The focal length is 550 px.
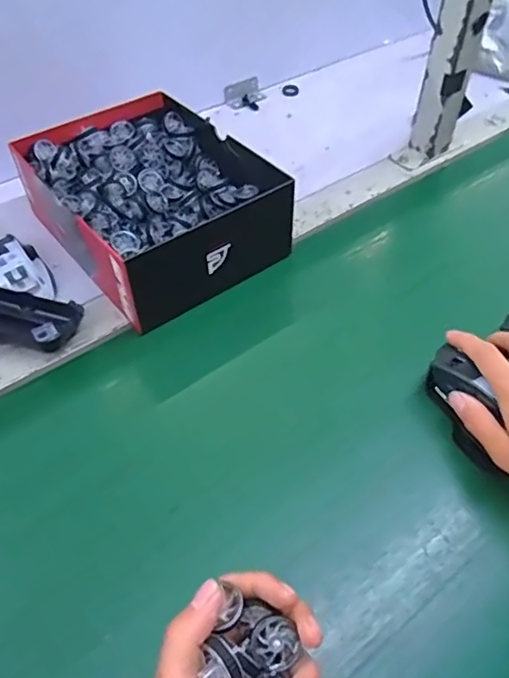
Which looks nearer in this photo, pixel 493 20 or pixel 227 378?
pixel 227 378

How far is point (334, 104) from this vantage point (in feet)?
2.57

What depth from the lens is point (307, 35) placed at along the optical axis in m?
0.84

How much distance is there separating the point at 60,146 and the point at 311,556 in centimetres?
51.8

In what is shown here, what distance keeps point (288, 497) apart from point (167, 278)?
11.63 inches

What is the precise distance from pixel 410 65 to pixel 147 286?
0.58m

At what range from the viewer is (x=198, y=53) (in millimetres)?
865

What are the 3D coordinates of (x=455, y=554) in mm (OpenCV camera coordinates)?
(139, 150, 384)

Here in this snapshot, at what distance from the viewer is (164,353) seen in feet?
1.93

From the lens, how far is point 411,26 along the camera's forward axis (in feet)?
2.73

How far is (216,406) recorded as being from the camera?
621 mm

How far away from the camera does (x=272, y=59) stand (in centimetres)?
87.2

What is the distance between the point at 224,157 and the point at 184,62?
1.227 feet

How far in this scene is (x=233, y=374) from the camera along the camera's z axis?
635 mm

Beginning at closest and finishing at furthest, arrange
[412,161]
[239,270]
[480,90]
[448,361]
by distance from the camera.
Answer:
[448,361] < [239,270] < [412,161] < [480,90]

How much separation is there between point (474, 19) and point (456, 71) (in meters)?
0.05

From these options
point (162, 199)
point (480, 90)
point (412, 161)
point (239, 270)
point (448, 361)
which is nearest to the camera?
point (448, 361)

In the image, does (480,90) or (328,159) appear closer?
(328,159)

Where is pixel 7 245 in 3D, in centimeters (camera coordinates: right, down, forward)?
(-24.4, -9.3, 54.7)

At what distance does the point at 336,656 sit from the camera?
0.34 m

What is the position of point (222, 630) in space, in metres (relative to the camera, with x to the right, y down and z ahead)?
(-0.017, 0.154, 0.291)

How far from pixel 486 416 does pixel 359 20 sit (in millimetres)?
685

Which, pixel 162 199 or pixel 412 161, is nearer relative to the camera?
pixel 162 199
